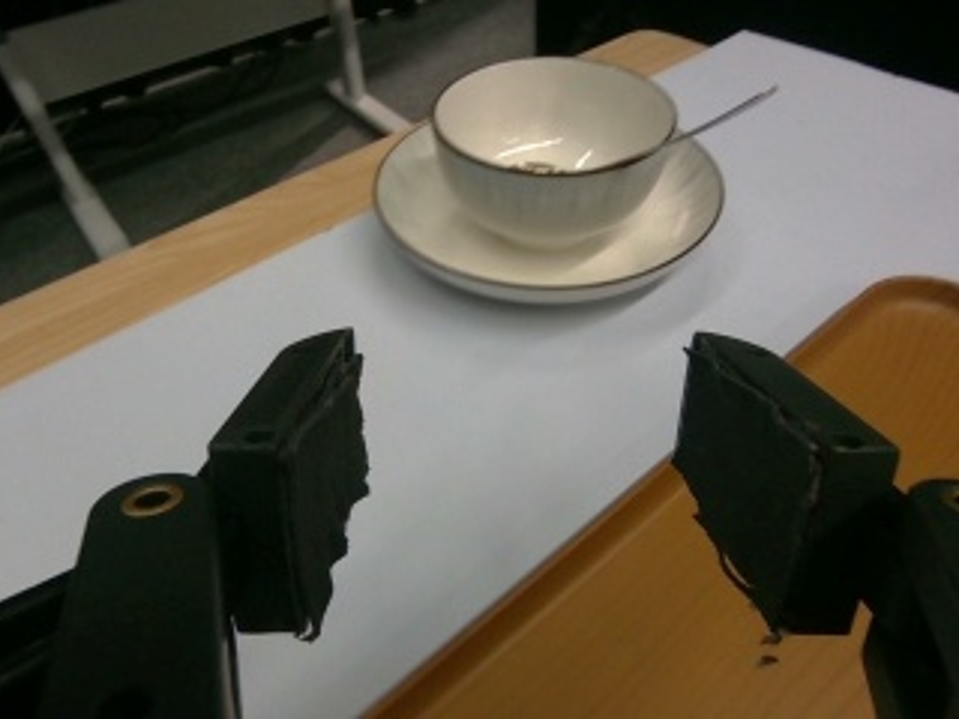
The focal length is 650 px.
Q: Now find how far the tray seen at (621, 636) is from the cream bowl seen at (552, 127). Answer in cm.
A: Straight line: 25.9 cm.
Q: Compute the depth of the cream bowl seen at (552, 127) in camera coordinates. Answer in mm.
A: 352 mm from the camera.
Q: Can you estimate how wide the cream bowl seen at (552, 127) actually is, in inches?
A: Somewhere near 3.9 in.
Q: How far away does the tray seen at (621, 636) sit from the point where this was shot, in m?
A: The depth is 0.208 m.
